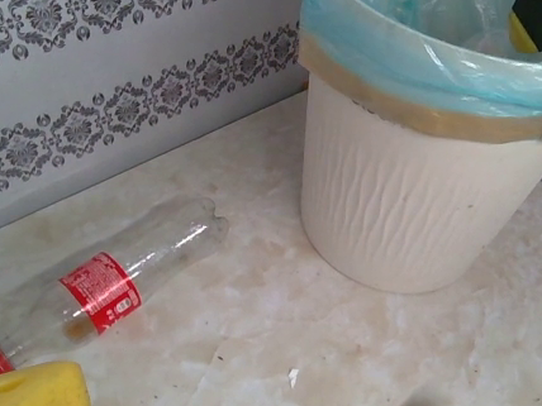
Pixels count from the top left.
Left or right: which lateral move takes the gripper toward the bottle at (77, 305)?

Left.

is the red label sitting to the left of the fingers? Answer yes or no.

Yes.

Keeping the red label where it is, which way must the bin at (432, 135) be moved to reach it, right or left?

Left.

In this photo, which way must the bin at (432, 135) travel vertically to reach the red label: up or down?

Down.

